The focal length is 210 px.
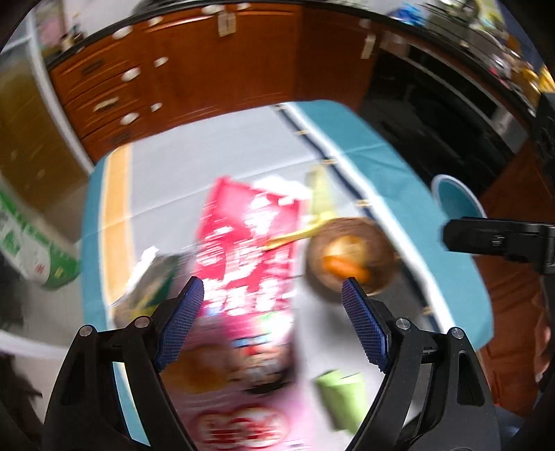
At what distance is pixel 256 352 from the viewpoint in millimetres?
146

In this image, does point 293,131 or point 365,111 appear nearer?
point 293,131

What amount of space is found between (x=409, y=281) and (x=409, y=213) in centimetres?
11.5

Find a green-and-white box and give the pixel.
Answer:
(31,250)

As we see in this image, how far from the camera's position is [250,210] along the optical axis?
24.7 centimetres

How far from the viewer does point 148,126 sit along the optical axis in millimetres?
880

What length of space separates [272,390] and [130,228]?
10.37 inches

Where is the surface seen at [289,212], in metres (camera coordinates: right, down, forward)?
(0.021, -0.016, 0.253)

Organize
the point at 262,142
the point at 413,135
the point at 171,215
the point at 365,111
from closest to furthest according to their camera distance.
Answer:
the point at 171,215
the point at 262,142
the point at 413,135
the point at 365,111

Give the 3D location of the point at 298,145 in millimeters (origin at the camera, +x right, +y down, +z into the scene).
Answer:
(46, -138, 347)

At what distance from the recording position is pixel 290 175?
30.9 cm

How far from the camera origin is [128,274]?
0.716ft

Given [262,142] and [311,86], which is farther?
[311,86]

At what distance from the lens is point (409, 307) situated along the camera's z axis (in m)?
0.213

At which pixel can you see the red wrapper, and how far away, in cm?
(248, 239), 23.5 cm

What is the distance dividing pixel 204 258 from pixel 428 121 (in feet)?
2.536

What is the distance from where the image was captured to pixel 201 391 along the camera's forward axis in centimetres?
12.4

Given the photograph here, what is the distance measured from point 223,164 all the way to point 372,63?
2.486 feet

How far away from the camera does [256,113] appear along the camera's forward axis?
393 millimetres
